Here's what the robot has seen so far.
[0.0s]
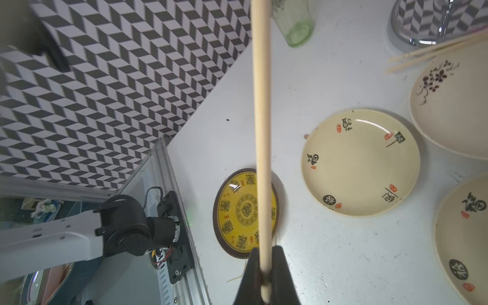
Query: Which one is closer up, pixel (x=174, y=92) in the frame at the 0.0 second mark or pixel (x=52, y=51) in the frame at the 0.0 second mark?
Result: Pixel (x=52, y=51) in the frame at the 0.0 second mark
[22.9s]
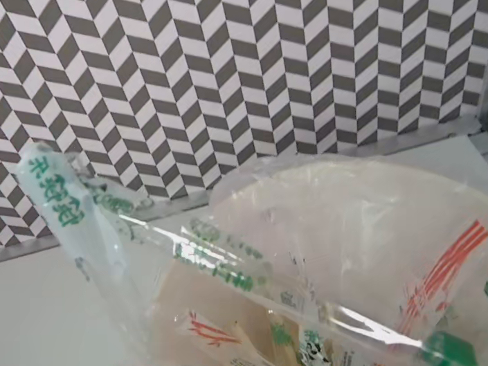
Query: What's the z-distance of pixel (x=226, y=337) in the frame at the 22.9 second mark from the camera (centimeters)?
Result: Around 24.9 centimetres
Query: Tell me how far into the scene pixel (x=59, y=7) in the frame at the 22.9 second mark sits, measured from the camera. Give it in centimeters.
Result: Around 36.9 centimetres
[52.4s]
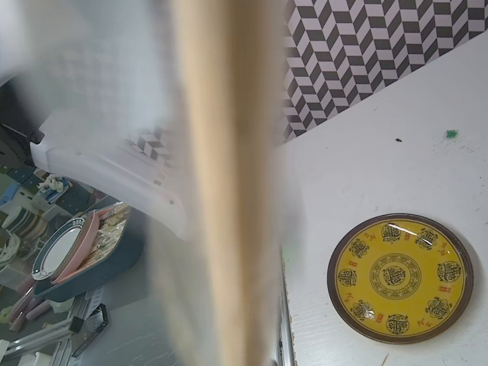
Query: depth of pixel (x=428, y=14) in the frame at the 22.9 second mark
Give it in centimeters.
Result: Around 45.5 centimetres
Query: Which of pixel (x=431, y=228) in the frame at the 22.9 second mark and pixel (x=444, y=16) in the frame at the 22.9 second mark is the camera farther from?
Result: Pixel (x=444, y=16) in the frame at the 22.9 second mark
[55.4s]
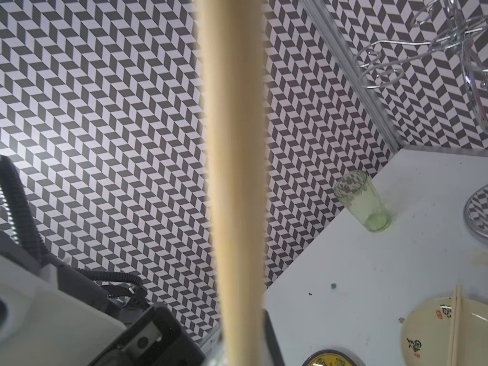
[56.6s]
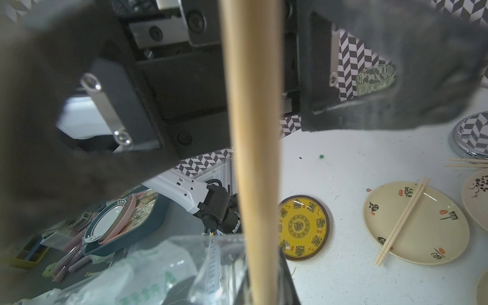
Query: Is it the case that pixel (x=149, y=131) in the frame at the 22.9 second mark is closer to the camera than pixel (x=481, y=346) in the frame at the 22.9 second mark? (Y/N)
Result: N
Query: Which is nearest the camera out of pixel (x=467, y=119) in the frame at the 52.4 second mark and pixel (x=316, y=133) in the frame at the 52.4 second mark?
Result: Pixel (x=467, y=119) in the frame at the 52.4 second mark
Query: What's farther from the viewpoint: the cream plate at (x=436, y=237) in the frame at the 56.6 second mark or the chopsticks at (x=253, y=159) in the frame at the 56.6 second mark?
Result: The cream plate
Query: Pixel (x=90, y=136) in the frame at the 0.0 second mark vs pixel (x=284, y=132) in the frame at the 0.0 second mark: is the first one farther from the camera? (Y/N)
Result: Y
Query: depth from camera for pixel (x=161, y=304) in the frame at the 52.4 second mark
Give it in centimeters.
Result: Around 51.6 centimetres
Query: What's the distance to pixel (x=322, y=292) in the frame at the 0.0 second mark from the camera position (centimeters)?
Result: Around 23.8 centimetres
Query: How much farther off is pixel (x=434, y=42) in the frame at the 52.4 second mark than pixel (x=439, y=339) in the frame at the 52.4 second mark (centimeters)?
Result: Around 25.3 centimetres
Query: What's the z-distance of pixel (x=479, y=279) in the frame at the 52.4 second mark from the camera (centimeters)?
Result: Around 30.0 centimetres
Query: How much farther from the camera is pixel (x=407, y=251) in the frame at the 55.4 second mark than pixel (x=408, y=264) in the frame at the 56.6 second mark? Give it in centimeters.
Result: 19.6 centimetres
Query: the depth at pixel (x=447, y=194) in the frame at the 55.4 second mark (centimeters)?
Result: Around 52.2 centimetres
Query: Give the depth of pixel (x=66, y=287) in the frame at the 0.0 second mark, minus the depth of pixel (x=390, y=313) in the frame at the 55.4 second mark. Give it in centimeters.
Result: 7.5 centimetres
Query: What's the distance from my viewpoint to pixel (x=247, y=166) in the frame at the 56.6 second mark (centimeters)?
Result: Around 5.2 centimetres
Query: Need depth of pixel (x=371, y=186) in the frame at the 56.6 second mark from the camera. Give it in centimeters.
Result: Around 40.6 centimetres
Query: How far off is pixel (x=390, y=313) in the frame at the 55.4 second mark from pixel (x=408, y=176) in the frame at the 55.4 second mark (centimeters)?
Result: Around 35.3 centimetres
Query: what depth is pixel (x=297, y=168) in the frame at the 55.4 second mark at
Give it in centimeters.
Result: Around 70.0 centimetres
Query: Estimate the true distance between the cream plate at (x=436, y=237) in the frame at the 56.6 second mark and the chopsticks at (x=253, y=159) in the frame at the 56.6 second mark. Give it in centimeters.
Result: Around 42.5 centimetres
